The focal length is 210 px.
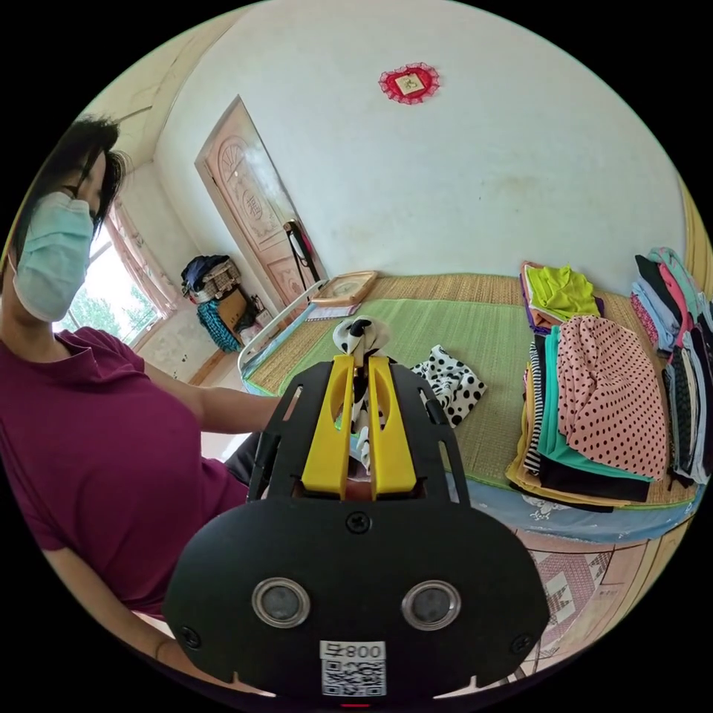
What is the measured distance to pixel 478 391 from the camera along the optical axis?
0.50 metres

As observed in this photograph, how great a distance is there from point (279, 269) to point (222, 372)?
1634mm

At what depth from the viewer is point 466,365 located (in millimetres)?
598

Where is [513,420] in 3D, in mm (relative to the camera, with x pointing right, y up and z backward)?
(383, -144, -420)

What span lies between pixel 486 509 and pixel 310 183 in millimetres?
1621

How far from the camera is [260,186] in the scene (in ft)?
3.70

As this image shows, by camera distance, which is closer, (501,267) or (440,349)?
(440,349)

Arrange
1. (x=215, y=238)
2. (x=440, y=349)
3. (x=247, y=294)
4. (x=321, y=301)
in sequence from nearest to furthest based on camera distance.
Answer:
(x=440, y=349)
(x=321, y=301)
(x=215, y=238)
(x=247, y=294)

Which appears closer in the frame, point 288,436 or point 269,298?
point 288,436

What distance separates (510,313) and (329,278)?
1.22 m

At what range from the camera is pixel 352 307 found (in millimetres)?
1070

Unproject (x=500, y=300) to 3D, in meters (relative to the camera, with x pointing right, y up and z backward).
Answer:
(0.595, 0.259, -0.738)

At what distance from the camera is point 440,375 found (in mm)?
586

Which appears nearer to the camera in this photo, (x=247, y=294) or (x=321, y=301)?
(x=321, y=301)

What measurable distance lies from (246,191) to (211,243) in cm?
102.7

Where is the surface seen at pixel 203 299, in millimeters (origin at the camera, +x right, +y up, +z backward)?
(-1731, 688, -1862)

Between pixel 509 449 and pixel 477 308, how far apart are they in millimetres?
579

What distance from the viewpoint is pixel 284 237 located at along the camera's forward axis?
1436 millimetres

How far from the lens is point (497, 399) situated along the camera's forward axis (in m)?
0.48

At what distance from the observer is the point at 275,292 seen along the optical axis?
2110 mm

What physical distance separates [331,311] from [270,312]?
4.884 feet

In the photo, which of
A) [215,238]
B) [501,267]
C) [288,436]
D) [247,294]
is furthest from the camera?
[247,294]

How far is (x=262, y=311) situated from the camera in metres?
2.25
